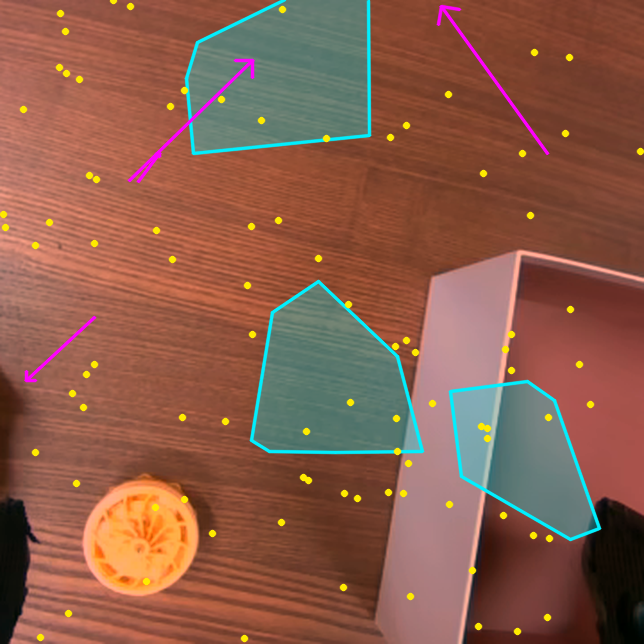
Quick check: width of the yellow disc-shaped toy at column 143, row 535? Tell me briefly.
Probably around 0.051 m.
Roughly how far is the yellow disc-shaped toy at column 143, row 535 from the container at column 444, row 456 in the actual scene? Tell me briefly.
I get 0.142 m.
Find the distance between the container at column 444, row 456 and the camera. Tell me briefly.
0.264 m.
